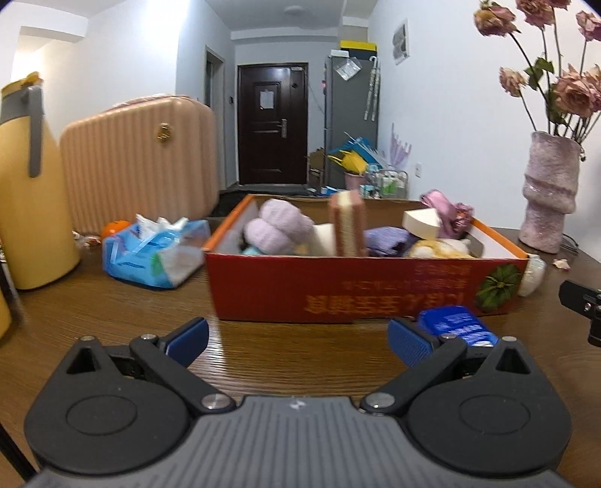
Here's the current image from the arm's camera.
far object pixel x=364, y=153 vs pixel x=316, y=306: Pixel x=364, y=153
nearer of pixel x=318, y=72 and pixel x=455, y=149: Pixel x=455, y=149
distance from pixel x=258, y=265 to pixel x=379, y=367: 12.8 cm
